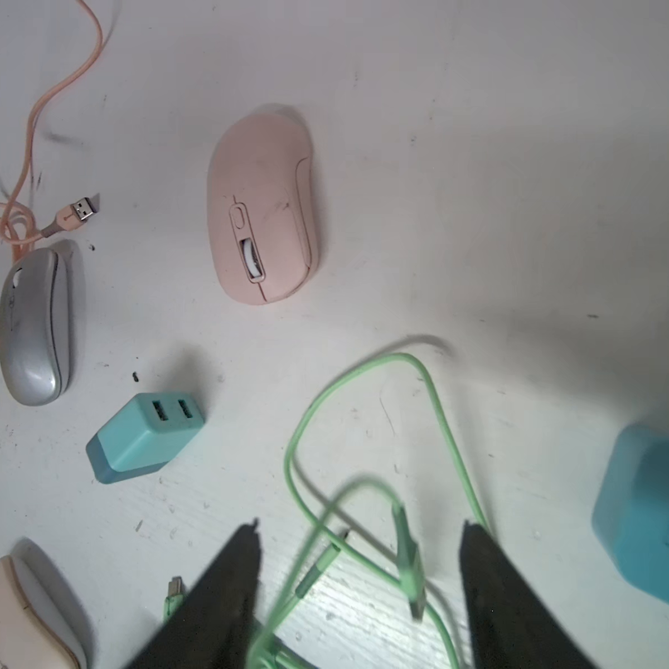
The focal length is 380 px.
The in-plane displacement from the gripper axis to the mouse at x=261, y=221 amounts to 5 centimetres left and 5 centimetres up.
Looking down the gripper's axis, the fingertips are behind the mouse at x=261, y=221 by 13 centimetres.
